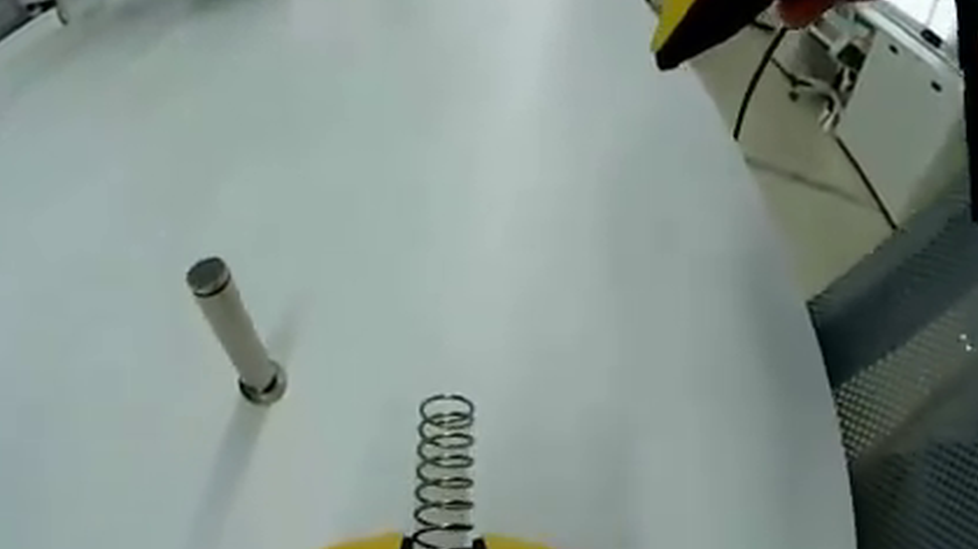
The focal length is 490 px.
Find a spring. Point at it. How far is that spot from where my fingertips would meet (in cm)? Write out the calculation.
Where the fingertips would meet: at (465, 542), depth ≈ 11.6 cm
Spring: at (445, 431), depth ≈ 15.2 cm
Ahead = object depth - fingertip depth = 15.2 - 11.6 = 3.6 cm
Right of the fingertips ≈ -0.5 cm
Down from the fingertips ≈ -2.1 cm
Total distance = √(ahead² + right² + down²) = √(3.6² + (-0.5)² + (-2.1)²) = 4.2 cm
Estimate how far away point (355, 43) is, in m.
0.342
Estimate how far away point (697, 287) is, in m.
0.197
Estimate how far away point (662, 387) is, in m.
0.165
